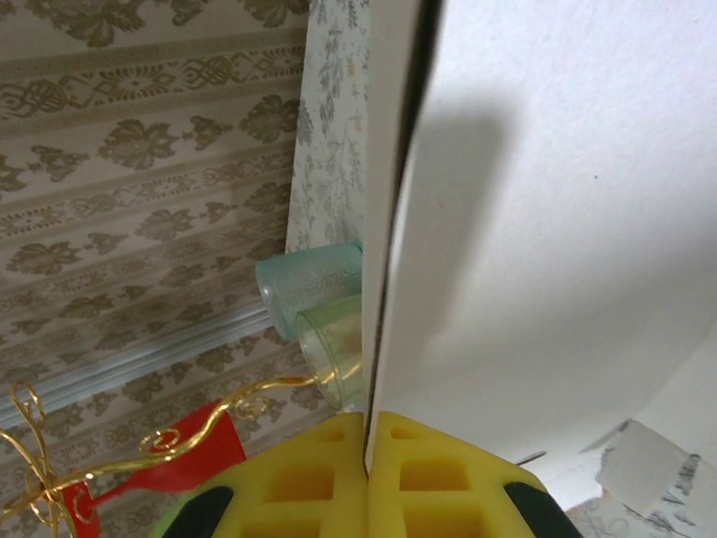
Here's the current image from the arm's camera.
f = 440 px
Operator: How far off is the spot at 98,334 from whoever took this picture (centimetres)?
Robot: 69.1 centimetres
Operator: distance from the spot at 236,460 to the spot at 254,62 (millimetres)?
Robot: 399 millimetres
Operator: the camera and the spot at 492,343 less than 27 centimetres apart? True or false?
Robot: true
